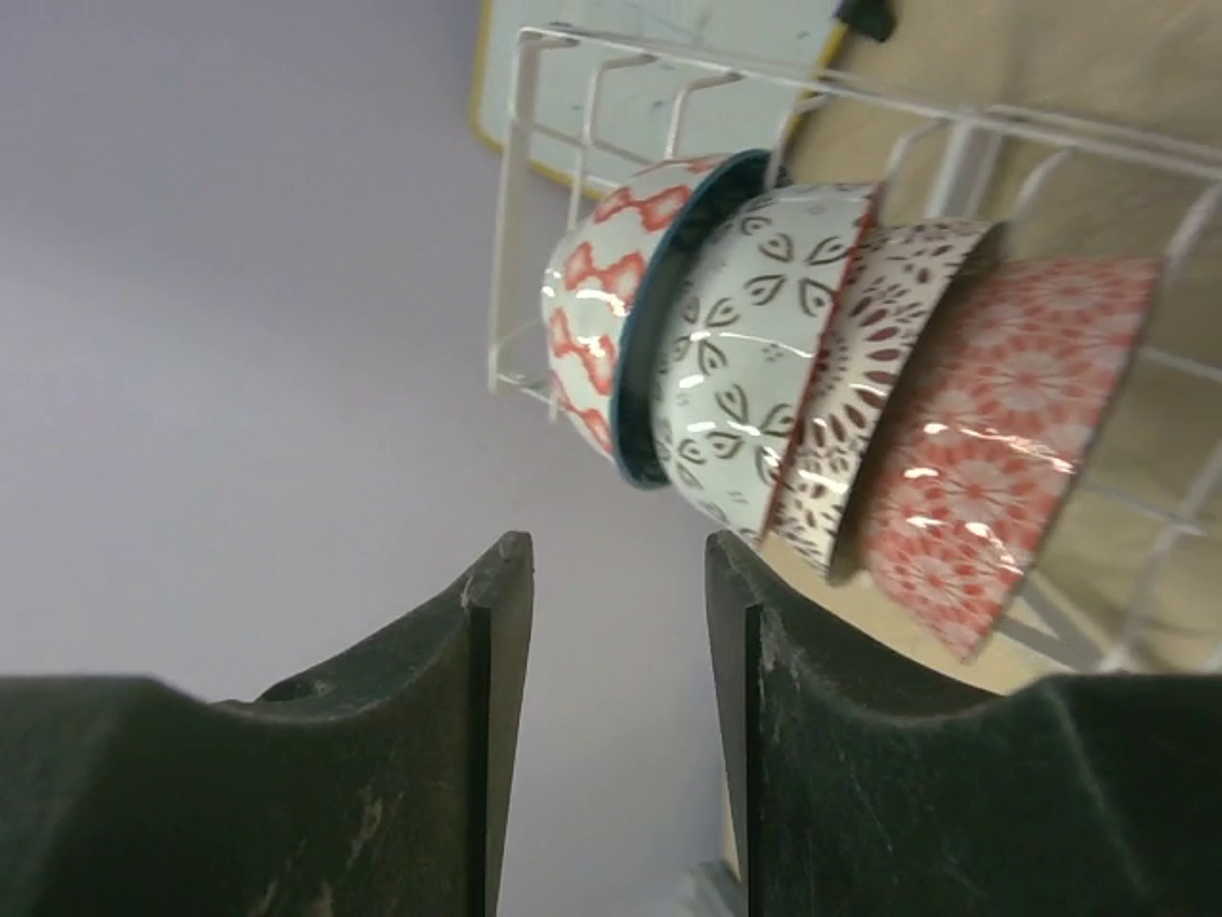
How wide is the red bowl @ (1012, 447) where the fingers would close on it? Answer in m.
0.039m
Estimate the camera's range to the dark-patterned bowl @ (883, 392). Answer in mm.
173mm
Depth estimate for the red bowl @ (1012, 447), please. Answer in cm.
16.0cm
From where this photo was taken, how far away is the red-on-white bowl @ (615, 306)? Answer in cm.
20.8cm
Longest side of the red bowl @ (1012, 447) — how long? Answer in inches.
3.8in
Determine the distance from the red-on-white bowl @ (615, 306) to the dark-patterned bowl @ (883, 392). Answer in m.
0.076m
